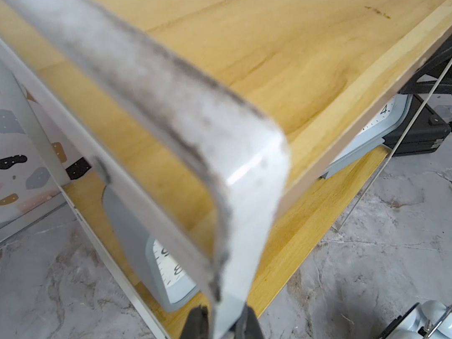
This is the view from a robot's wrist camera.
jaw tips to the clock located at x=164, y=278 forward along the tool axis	58 millimeters
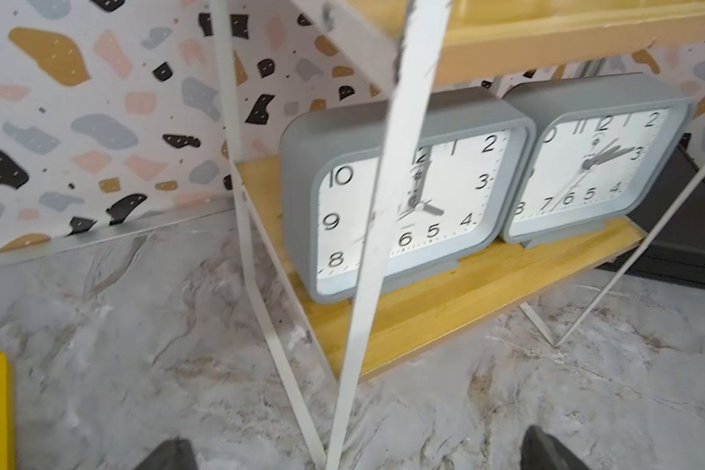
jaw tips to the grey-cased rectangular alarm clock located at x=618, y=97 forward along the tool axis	211 millimeters
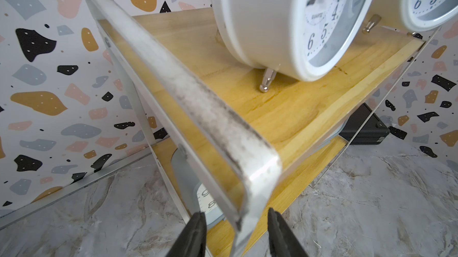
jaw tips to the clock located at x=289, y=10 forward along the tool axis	10 millimeters
